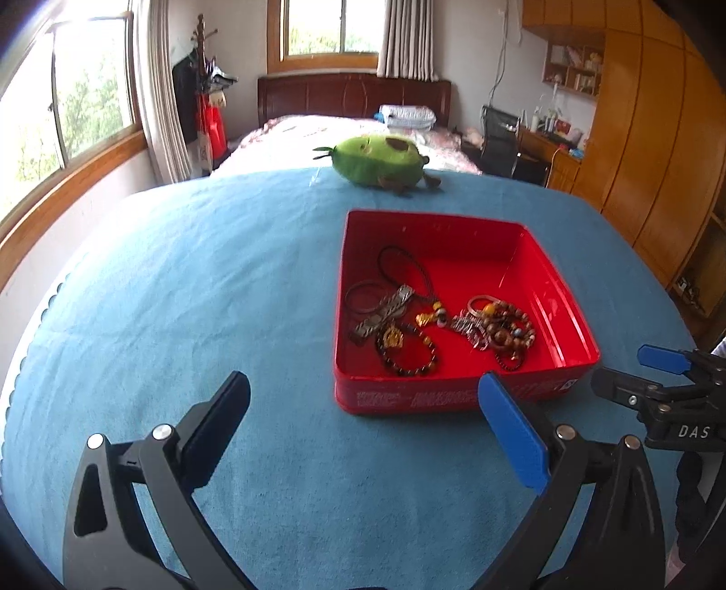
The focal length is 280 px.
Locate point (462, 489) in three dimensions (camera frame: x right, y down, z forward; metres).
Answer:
(0.081, 0.157, 0.181)

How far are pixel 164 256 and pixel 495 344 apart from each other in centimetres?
49.2

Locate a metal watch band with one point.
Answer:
(383, 309)

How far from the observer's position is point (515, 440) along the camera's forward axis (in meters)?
0.07

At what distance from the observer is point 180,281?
332mm

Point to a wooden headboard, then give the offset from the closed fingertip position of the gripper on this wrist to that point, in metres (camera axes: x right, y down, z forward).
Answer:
(354, 98), offset (-0.087, -1.865, 1.944)

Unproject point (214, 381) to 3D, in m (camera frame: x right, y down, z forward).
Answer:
(-0.147, 0.081, 0.238)

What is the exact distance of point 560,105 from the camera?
6.090 ft

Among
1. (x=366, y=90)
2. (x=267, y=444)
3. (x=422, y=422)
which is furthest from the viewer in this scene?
(x=366, y=90)

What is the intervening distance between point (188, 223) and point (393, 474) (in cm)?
51.5

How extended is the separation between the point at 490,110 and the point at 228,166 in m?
2.01

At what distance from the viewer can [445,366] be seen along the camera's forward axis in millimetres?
265

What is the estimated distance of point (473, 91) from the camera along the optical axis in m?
2.04

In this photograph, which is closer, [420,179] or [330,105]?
[420,179]

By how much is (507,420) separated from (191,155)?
95.53 inches

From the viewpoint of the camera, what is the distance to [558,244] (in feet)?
1.43

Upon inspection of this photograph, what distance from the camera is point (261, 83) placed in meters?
1.88

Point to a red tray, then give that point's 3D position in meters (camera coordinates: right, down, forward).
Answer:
(562,291), at (0.226, -0.009, 0.260)

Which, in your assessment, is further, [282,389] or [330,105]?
[330,105]

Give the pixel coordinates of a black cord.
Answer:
(399, 263)

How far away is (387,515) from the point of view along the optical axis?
0.551ft

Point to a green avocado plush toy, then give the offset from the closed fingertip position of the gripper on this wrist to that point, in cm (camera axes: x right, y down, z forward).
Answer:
(378,159), offset (2.7, -29.4, 34.4)

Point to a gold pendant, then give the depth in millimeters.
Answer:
(392,337), 279 millimeters
